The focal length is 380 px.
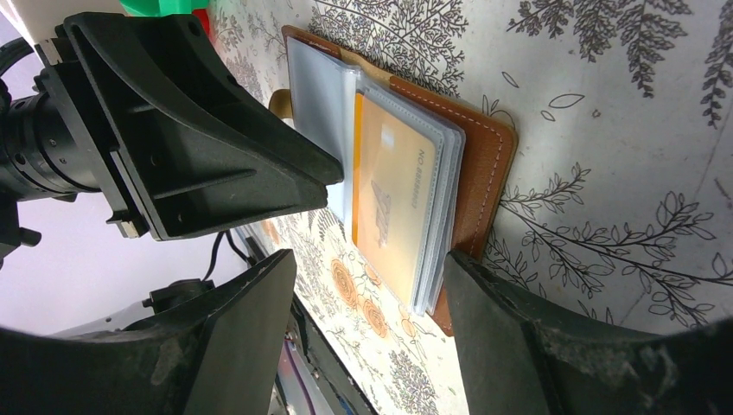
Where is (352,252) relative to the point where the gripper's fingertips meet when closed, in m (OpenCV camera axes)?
(-0.011, 0.008, 0.098)

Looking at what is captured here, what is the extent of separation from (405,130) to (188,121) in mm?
93

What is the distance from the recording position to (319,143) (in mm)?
211

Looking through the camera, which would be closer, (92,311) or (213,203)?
(213,203)

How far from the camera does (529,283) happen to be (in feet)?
0.408

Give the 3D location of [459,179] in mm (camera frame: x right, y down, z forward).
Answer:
(31, -11, 128)

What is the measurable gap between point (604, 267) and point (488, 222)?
0.126ft

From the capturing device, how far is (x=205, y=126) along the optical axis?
6.36 inches

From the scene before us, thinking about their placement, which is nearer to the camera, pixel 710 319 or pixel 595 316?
pixel 710 319

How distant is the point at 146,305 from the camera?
41.5cm

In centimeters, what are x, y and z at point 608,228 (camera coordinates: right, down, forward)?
(6.2, 0.4, 9.6)

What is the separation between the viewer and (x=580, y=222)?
0.336 feet

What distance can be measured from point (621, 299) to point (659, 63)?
0.194ft

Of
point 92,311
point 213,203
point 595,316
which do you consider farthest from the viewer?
point 92,311

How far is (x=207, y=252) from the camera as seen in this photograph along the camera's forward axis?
2.529 feet

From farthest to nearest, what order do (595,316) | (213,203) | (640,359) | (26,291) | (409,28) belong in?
(26,291) > (213,203) > (409,28) > (595,316) > (640,359)

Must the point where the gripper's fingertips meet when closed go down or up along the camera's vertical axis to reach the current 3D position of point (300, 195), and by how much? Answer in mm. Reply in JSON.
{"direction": "up", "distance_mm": 26}

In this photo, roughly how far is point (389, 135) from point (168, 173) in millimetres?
108

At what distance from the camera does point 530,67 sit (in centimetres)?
10.0

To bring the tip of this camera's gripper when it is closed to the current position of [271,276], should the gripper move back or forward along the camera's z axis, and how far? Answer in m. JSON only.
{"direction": "back", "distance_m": 0.035}

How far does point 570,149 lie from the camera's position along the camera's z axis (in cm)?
9.8

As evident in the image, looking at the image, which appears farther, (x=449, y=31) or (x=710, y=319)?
(x=449, y=31)

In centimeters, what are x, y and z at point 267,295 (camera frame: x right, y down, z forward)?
(-3.0, 2.5, 11.0)

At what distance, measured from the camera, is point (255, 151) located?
167mm

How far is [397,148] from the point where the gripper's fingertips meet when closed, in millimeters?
44

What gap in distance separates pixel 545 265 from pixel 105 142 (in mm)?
189

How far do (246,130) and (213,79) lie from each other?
0.031m
